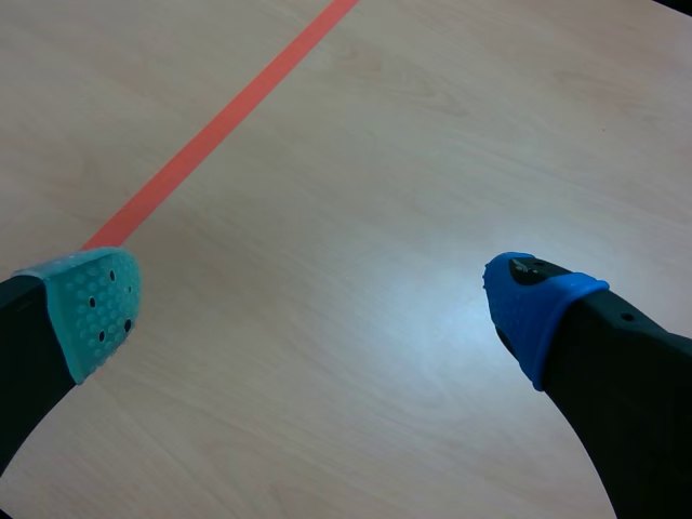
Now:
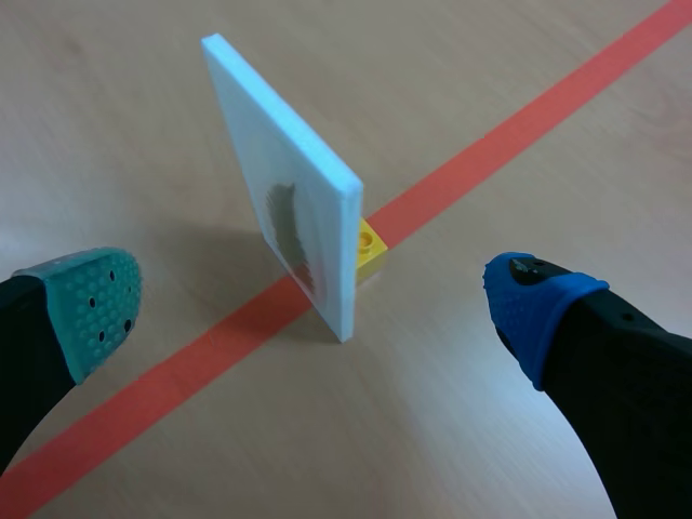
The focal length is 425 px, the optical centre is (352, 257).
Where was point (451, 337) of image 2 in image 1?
[249, 199]
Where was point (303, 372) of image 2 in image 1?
[165, 240]
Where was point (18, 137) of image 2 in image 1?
out of view
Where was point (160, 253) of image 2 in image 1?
[46, 201]
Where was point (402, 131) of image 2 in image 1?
[193, 93]
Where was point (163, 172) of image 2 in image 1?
[29, 152]
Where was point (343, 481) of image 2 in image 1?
[204, 286]
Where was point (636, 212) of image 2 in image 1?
[343, 110]
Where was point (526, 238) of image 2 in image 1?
[282, 137]
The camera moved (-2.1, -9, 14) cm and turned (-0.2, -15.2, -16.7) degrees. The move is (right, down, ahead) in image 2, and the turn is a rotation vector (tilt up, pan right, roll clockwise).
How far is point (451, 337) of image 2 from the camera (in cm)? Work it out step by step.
Match in image 1: (249, 199)
Lens distortion: small
Without the rotation = (249, 199) rotated by (0.2, 15.2, 16.7) degrees = (383, 188)
Shift in y = 188 - 337 = -149 px
Pixels from centre = 188 - 257 = -69 px
Depth = (focal length · move down - pixels from centre · move ahead) / shift = (425 · (-9) - (-69) · 14) / (-149) = (-3825 - (-966)) / (-149) = -2859 / (-149) = 19.2 cm
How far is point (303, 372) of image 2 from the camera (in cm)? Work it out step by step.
Match in image 1: (165, 240)
Lens distortion: small
Without the rotation = (165, 240) rotated by (0.2, 15.2, 16.7) degrees = (298, 206)
Shift in y = 206 - 372 = -166 px
Pixels from centre = 206 - 257 = -51 px
Depth = (focal length · move down - pixels from centre · move ahead) / shift = (425 · (-9) - (-51) · 14) / (-166) = (-3825 - (-714)) / (-166) = -3111 / (-166) = 18.7 cm
